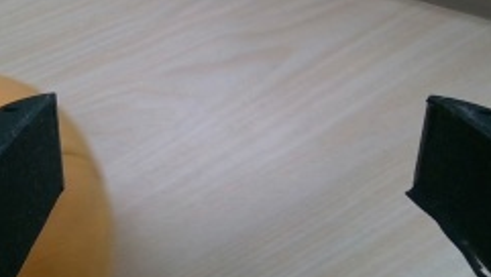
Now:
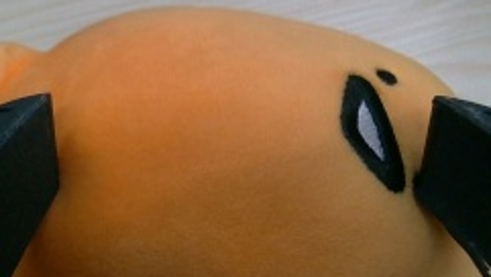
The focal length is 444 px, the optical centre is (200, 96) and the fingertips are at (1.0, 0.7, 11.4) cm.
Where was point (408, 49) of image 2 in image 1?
[151, 59]
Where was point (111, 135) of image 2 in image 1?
out of view
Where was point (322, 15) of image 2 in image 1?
[78, 37]
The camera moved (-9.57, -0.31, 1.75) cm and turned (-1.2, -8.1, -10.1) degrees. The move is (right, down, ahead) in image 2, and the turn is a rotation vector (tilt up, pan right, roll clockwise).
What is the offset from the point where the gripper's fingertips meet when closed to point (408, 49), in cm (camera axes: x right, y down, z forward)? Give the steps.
Match in image 1: (151, 59)
Lens distortion: small
With the camera's turn undone = (151, 59) rotated by (1.2, 8.1, 10.1) degrees = (222, 47)
Disparity in x = 222 - 408 = -186 px
Pixels from centre = 222 - 200 = 22 px
Depth = (focal length * move right - pixels from centre * move ahead) / disparity = (444 * (-9.57) - 22 * 1.75) / (-186) = (-4249.08 - 38.5) / (-186) = -4287.58 / (-186) = 23.1 cm
Right of the camera = (x - centre x) * depth / focal length = (408 - 200) * 23.1 / 444 = 10.8 cm
Down from the camera = (y - centre y) * depth / focal length = (49 - 96) * 23.1 / 444 = -2.4 cm
From the fingertips = (right, down, depth) - fingertips = (10.8, -2.4, 23.1) - (1.0, 0.7, 11.4) = (9.8, -3.1, 11.7) cm
Between the fingers? no
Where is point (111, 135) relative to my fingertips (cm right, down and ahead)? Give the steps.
Match in image 1: out of view, so can't triangulate
Estimated depth ~ 10.3 cm
Right of the camera = (x - centre x) * depth / focal length = (111 - 200) * 10.3 / 444 = -2.1 cm
Down from the camera = (y - centre y) * depth / focal length = (135 - 96) * 10.3 / 444 = 0.9 cm
From the fingertips = (right, down, depth) - fingertips = (-2.1, 0.9, 10.3) - (1.0, 0.7, 11.4) = (-3.1, 0.2, -1.1) cm
Between the fingers? maybe
